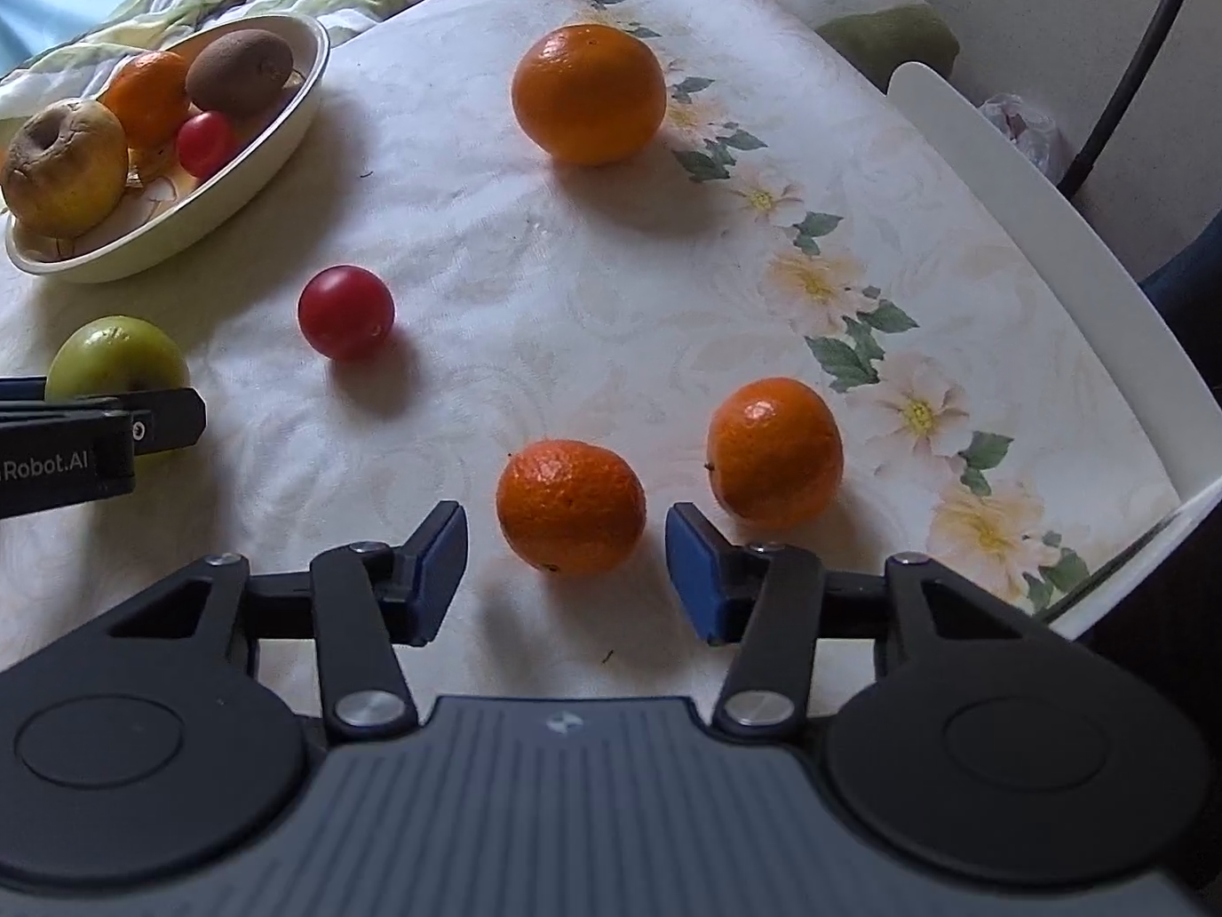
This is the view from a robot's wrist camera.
Choose which is wider in reality, the small red tomato at (x=343, y=308) or the orange at (x=590, y=88). Answer: The orange.
If the white plastic bag at (x=1024, y=123) were picked up and set down at the orange at (x=590, y=88), which way would it have moved across the image: left or right? Answer: Left.
Down or up in the picture: which way must the orange at (x=590, y=88) go to end up at the small red tomato at (x=343, y=308)? Answer: Down.
If the gripper picked up the white bowl at (x=155, y=220), would it bring it closer to the camera or farther from the camera to place it at the white plastic bag at (x=1024, y=123)? Answer: Farther.
is the orange at (x=590, y=88) left or right of the small red tomato at (x=343, y=308) in this picture? Answer: Right.
is the small red tomato at (x=343, y=308) down or up from the white plastic bag at (x=1024, y=123) in the photo? one word answer Answer: Down.
